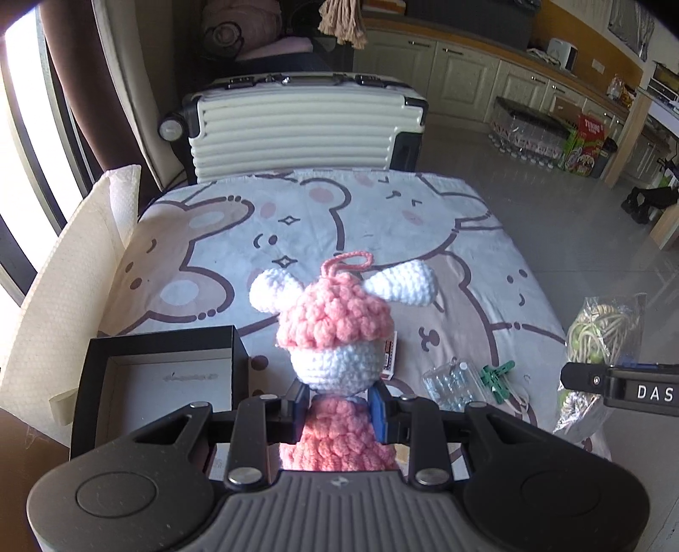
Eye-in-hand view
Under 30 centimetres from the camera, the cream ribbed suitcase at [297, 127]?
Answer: no
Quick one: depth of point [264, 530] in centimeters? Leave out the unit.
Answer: 4.5
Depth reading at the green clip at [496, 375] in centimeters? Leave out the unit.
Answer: 34.4
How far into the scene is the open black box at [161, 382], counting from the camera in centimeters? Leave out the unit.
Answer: 32.9
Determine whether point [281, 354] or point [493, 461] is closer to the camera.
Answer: point [493, 461]
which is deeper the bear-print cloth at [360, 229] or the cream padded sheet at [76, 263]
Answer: bear-print cloth
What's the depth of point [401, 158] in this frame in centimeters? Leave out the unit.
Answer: 60.8
